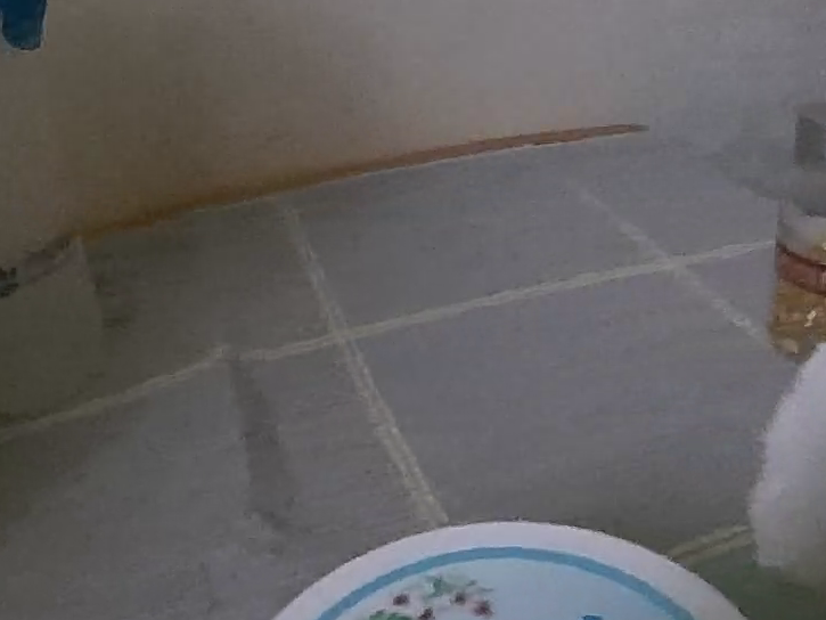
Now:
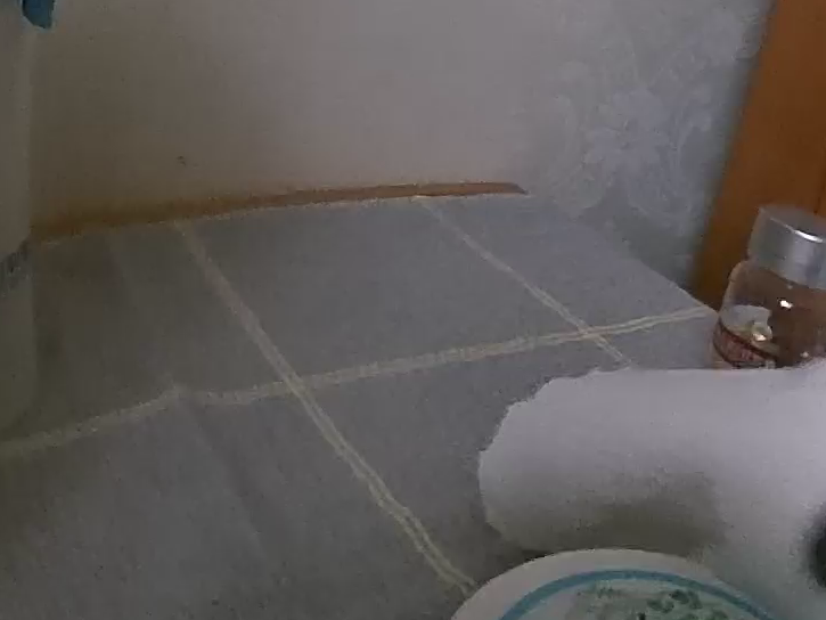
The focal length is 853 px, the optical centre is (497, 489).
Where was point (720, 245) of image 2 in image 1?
out of view
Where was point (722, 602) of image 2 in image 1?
moved
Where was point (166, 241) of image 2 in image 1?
[261, 213]
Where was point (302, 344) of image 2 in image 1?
[361, 298]
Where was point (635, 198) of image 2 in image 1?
[778, 129]
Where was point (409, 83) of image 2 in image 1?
[501, 35]
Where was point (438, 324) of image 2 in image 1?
[506, 268]
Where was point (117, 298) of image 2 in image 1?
[200, 270]
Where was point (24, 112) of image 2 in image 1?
[38, 122]
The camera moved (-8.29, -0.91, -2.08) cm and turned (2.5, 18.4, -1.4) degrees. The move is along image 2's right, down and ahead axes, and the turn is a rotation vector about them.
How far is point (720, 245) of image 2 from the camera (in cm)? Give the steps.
Same point in image 1: out of view, so can't triangulate
Estimated depth ≈ 55.0 cm
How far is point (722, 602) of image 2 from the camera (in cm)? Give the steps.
Same point in image 1: it moved, so can't triangulate
Estimated depth ≈ 17.5 cm
